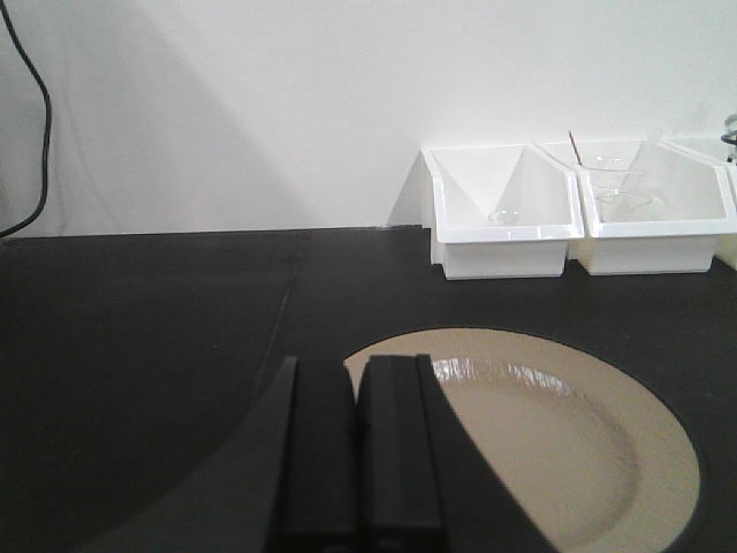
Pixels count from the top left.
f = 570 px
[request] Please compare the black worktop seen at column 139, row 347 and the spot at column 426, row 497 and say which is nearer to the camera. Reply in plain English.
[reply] The spot at column 426, row 497 is nearer the lens.
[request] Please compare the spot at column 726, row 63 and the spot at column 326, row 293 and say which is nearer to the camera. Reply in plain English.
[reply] The spot at column 326, row 293 is nearer the lens.
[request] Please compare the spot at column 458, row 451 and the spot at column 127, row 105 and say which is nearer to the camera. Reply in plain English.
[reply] The spot at column 458, row 451 is nearer the lens.
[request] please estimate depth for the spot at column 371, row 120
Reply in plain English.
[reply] About 0.798m from the camera.
